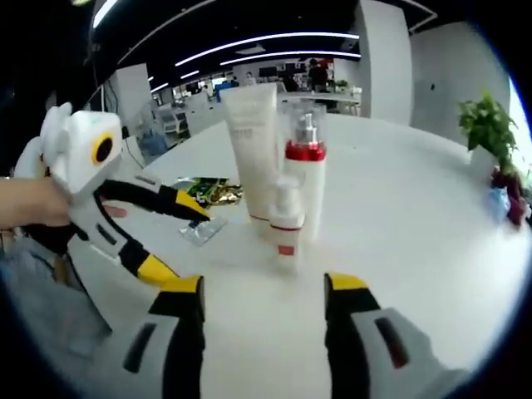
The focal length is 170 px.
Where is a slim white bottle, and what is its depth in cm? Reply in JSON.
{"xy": [305, 149], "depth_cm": 14.5}
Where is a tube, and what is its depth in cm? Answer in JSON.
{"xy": [250, 105], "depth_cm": 14.3}
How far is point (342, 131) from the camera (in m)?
0.590
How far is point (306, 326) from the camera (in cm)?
13.3
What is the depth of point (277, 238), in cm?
14.8
